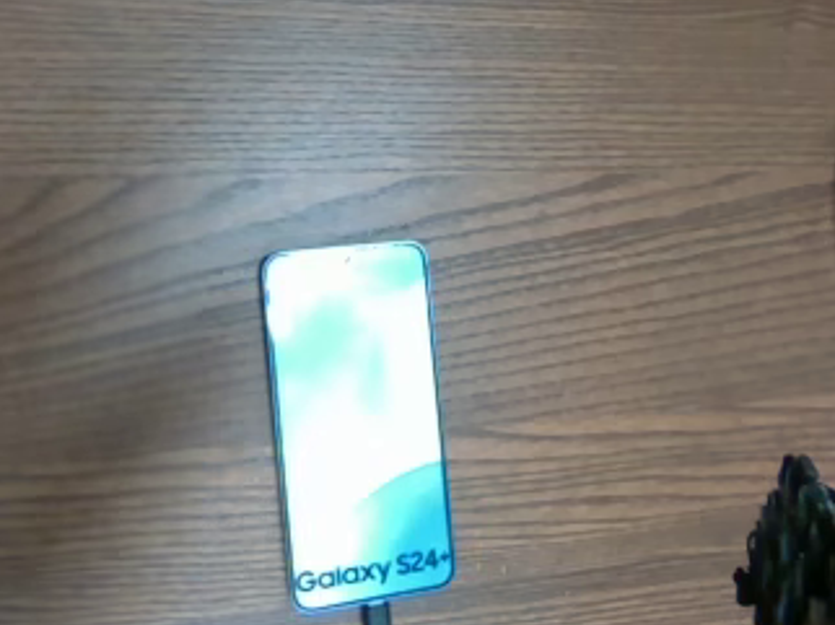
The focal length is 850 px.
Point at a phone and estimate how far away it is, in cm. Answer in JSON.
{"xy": [348, 294], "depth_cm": 37.8}
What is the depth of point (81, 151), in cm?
36.3
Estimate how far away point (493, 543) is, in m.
0.396
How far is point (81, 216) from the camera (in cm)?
36.1
